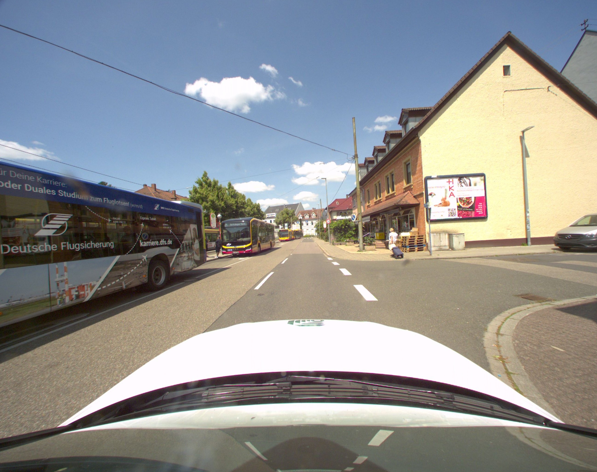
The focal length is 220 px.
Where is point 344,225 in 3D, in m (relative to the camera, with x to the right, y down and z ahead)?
(5.80, -1.25, 28.08)

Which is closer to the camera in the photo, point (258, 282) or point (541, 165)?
point (258, 282)

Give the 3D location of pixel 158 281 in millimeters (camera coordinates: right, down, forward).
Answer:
(-4466, 1426, 7265)

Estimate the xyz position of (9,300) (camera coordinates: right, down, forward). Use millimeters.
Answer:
(-4501, 989, 3581)

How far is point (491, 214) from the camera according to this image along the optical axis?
13.9 m

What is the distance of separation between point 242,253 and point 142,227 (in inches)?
613

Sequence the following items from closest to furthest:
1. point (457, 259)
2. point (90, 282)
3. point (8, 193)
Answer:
1. point (8, 193)
2. point (90, 282)
3. point (457, 259)

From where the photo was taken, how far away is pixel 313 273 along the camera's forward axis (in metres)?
8.59

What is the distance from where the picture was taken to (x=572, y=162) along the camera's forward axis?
1377 centimetres

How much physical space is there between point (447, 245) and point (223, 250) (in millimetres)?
15880

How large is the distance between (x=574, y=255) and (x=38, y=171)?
17.4 meters

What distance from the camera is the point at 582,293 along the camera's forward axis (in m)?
4.96

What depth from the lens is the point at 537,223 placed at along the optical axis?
45.3 ft

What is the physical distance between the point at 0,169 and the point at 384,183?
22.0m

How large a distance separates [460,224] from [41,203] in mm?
18049

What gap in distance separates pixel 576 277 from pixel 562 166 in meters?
13.0

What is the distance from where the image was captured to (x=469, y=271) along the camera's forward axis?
7.46 meters

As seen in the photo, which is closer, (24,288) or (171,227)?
(24,288)

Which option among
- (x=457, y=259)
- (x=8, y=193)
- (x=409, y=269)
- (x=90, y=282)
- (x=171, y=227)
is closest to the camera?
(x=8, y=193)

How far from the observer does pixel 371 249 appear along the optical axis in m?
17.0

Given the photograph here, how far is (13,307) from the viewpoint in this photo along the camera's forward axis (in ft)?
11.9

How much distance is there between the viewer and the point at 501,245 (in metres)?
13.9
